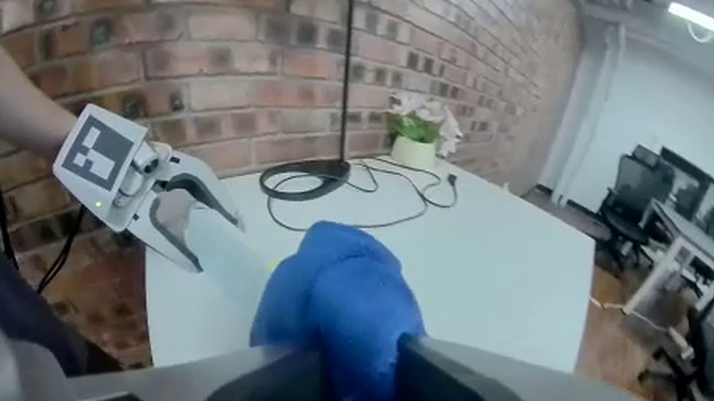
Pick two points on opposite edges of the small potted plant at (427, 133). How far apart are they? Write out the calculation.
True size: about 19.4 cm
Opposite edges: (389, 124), (456, 141)
Size in pixels = sqrt((456 - 389)^2 + (141 - 124)^2) = 69 px
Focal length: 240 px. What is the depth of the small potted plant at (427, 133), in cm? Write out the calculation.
Depth = focal length * true size / size in pixels = 240 * 19.4 / 69 = 67.5 cm
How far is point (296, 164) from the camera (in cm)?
51.3
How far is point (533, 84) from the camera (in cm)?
136.4
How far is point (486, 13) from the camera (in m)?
0.704
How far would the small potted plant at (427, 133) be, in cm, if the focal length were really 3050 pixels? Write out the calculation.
Depth = focal length * true size / size in pixels = 3050 * 19.4 / 69 = 857.5 cm
